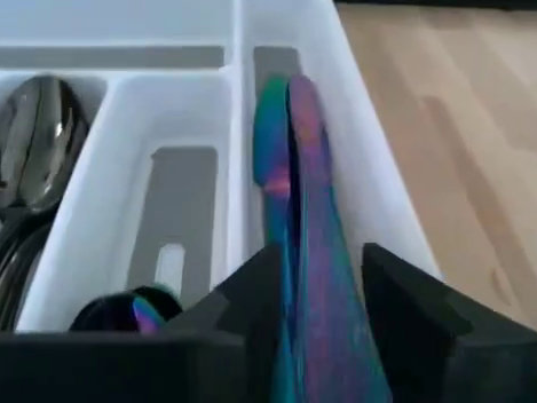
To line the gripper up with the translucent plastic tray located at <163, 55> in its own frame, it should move 10 cm left and 6 cm up.
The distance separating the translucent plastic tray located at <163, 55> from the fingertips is 22 cm.
